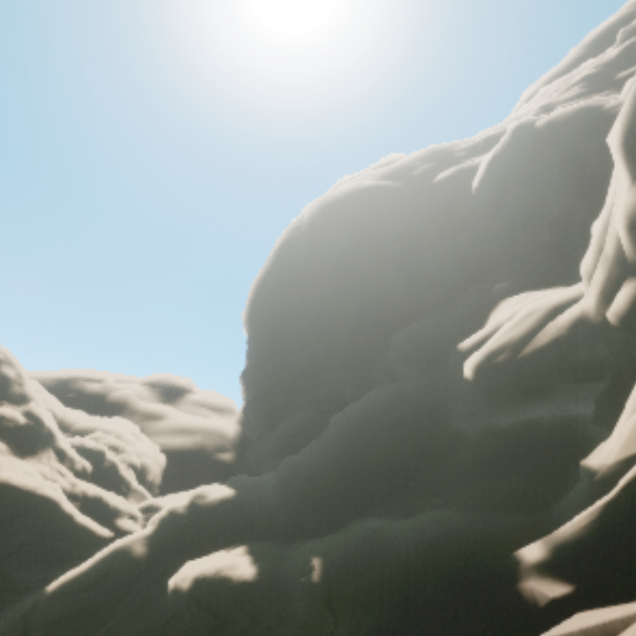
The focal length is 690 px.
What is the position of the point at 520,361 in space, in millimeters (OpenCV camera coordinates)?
(8167, 2054, 31205)

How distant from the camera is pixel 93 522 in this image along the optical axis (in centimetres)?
4541

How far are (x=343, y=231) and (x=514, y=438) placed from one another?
3934 cm

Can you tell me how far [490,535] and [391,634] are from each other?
5.09 metres

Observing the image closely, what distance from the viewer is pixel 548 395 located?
101 ft

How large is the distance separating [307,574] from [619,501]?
14146 mm

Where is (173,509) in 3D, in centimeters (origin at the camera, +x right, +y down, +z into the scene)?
(-918, 1224, 4176)

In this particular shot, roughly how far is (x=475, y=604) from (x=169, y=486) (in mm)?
52495

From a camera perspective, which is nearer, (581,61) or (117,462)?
(117,462)

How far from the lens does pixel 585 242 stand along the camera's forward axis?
143 ft

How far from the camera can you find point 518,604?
22.1 metres

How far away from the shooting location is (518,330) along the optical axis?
3237 centimetres

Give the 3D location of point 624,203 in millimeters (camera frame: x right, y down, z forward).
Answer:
(9458, -3417, 25152)

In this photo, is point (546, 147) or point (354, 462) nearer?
point (354, 462)

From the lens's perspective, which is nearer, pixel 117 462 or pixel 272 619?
pixel 272 619

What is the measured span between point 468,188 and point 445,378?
2501 cm

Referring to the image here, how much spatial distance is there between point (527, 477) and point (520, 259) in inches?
790

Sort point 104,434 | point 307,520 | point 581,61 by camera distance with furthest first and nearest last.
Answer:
1. point 581,61
2. point 104,434
3. point 307,520

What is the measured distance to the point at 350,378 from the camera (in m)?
58.8

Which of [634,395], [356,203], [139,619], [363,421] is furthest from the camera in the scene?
[356,203]

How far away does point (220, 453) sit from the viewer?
72.4 m

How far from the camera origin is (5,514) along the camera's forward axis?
40.1 metres

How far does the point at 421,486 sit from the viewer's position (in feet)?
115
